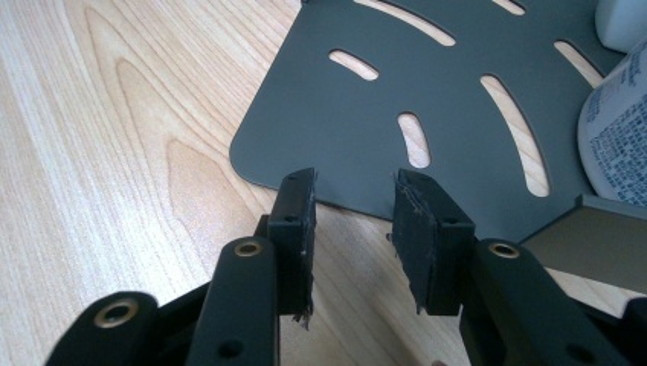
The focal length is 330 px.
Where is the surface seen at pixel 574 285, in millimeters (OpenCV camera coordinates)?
(77, 31, 101)

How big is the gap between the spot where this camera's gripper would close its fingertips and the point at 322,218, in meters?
0.010

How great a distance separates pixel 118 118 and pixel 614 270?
183mm

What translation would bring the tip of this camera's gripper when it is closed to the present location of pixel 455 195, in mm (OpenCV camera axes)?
(38, -4, 4)

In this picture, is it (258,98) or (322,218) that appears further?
(258,98)

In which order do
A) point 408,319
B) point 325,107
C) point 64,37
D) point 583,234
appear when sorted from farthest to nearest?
point 64,37
point 325,107
point 408,319
point 583,234

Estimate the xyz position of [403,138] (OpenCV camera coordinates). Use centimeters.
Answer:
(3.2, -1.8, 12.8)

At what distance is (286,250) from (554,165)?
0.105 metres

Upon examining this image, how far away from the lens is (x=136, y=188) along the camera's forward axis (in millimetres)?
125

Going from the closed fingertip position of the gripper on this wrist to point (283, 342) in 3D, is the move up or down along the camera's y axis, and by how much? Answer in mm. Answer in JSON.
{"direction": "down", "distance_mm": 39}

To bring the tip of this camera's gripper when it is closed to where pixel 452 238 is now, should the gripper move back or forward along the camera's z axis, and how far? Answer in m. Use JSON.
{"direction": "back", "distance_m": 0.045}

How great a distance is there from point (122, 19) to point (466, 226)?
0.192 meters

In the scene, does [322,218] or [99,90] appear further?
[99,90]

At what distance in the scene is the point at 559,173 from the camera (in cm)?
11.8

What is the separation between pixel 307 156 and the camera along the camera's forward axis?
0.126 meters

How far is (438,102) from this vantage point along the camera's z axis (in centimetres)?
13.4

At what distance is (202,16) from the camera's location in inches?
6.61

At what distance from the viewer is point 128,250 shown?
0.376ft

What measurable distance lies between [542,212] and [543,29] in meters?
0.092

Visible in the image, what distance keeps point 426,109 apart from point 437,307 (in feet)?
0.278

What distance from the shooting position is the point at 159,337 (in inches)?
2.38

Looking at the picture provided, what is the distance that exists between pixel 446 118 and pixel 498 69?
36 mm

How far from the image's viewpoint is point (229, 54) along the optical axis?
15.5cm

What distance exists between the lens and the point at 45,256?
0.377ft

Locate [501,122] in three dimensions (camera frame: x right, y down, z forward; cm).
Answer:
(7.0, -2.4, 12.8)

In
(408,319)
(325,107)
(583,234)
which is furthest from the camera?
(325,107)

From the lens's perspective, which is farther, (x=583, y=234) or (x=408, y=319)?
(x=408, y=319)
